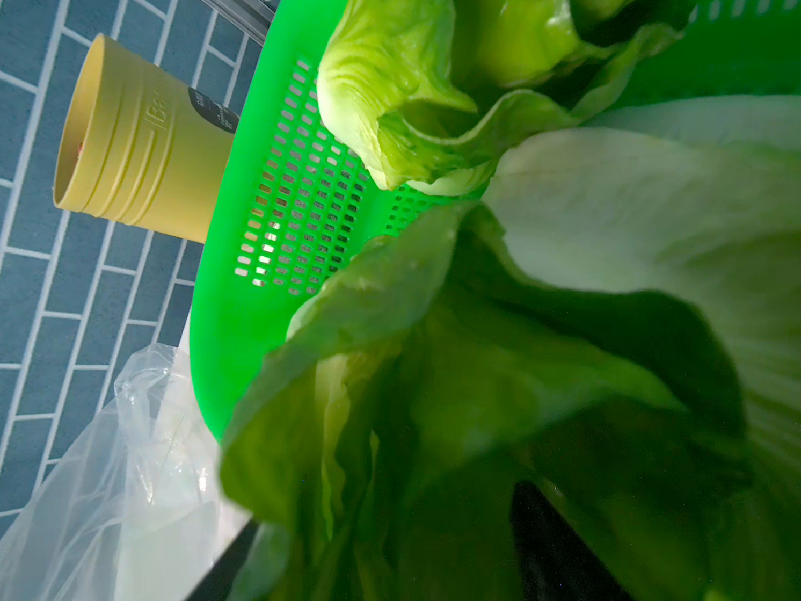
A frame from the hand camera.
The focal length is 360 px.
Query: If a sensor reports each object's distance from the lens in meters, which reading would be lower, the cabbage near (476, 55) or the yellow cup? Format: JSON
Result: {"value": "the cabbage"}
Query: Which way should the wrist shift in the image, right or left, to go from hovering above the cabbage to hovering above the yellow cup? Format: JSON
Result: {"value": "left"}
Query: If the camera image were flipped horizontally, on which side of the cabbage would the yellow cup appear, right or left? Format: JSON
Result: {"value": "right"}
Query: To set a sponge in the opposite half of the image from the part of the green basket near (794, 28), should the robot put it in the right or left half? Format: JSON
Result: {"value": "left"}
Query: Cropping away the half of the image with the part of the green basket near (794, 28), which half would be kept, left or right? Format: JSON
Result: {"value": "left"}
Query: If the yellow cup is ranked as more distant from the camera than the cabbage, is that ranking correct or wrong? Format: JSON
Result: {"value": "correct"}
